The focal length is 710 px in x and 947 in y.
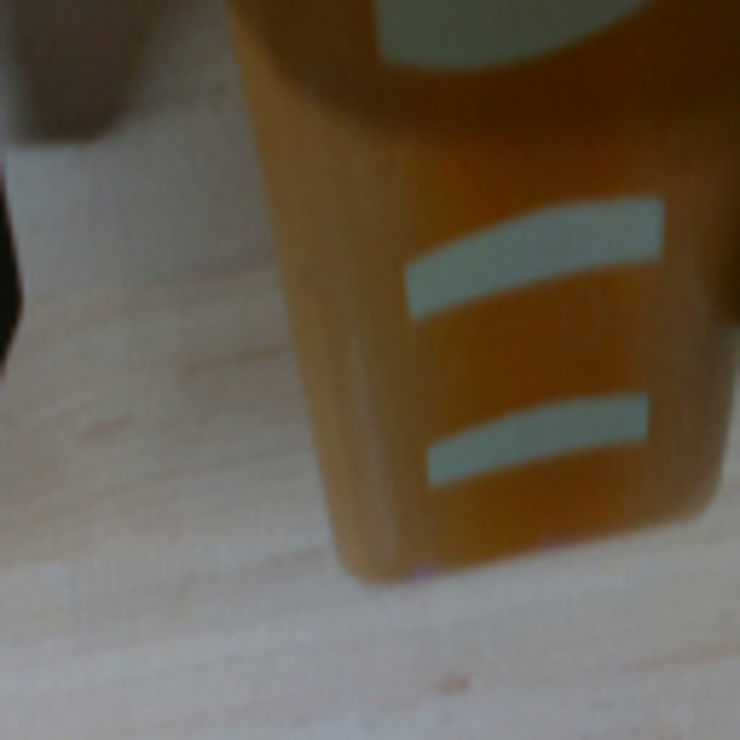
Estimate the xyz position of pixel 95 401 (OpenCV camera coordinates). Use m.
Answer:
(-0.036, 0.003, 0.094)

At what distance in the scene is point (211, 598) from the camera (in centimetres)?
11.4

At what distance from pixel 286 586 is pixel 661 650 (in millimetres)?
68

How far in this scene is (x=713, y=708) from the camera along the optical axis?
138mm

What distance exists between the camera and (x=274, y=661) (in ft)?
0.403

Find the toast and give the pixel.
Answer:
[476, 274]

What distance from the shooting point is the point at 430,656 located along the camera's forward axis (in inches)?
4.91

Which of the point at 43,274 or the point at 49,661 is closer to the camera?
the point at 43,274

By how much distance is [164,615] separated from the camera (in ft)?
0.378

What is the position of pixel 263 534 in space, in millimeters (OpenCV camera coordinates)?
(-16, 19, 107)

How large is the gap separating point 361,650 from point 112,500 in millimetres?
46

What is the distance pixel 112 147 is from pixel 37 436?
3.5 centimetres

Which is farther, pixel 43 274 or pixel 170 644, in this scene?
pixel 170 644

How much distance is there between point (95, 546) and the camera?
107 millimetres

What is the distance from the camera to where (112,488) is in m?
0.101

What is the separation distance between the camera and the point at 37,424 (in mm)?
95

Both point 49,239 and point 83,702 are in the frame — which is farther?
point 83,702
